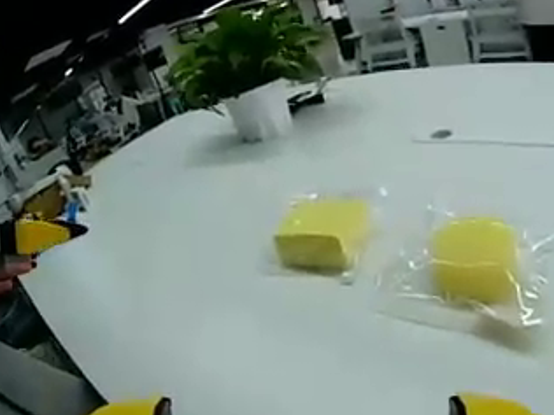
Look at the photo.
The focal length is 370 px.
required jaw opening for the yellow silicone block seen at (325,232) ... 0.098 m
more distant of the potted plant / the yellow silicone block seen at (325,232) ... the potted plant
